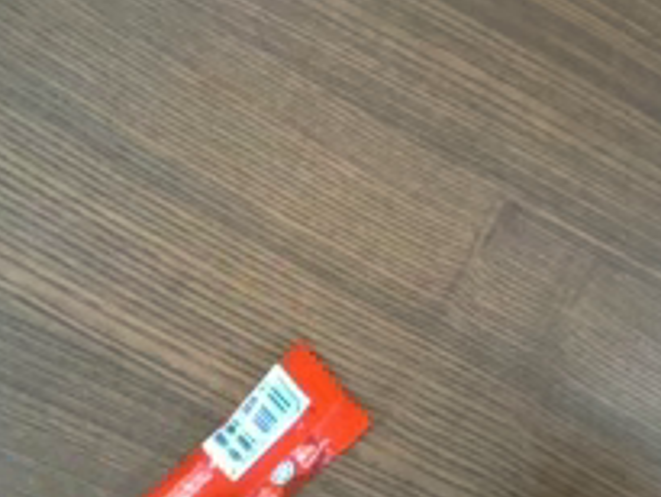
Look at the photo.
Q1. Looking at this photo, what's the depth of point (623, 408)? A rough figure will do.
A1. 14 in.

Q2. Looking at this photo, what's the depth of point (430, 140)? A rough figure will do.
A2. 13 in.

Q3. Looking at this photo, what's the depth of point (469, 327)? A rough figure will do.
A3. 13 in.

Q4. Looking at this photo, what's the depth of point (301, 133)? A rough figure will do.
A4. 13 in.

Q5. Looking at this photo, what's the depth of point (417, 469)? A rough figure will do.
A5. 13 in.

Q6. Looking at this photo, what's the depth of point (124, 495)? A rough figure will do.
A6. 12 in.

